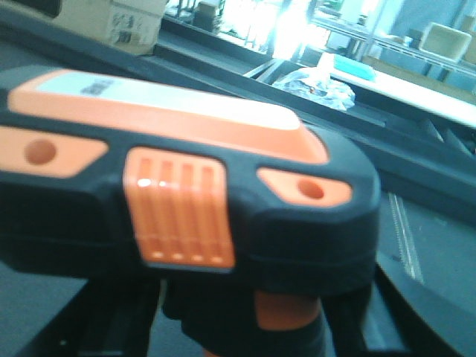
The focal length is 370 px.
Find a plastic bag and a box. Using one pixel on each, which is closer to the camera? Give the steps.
Plastic bag: pixel (311, 83), depth ≈ 145.9 cm
Box: pixel (126, 25), depth ≈ 88.4 cm
Depths: 88.4 < 145.9
Closer: box
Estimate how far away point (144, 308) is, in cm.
9.4
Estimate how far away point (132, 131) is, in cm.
7.8
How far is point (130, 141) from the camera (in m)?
0.074
